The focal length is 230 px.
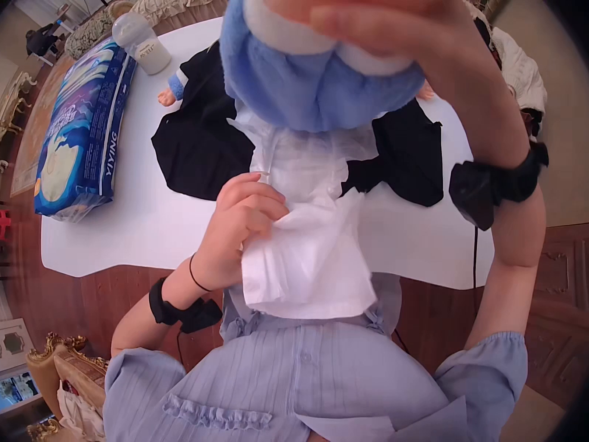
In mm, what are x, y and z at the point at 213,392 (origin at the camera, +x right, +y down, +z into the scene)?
(-81, 181, 175)

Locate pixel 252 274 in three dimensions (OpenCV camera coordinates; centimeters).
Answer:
(-3.5, 4.5, 18.3)

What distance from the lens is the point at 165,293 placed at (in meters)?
0.229

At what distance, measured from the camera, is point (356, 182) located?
28.5cm

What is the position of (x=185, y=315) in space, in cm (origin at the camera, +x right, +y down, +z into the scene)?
(-14.2, 12.5, 25.2)

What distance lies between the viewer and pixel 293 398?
179 millimetres

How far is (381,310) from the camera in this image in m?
0.412

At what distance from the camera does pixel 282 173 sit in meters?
0.274

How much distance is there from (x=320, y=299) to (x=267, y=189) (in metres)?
0.112

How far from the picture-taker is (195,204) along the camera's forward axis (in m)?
0.306

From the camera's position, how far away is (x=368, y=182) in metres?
0.289

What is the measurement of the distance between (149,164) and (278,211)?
0.261 m

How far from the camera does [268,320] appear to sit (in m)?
0.367

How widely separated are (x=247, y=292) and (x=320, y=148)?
0.207 m

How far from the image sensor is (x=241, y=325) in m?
0.373
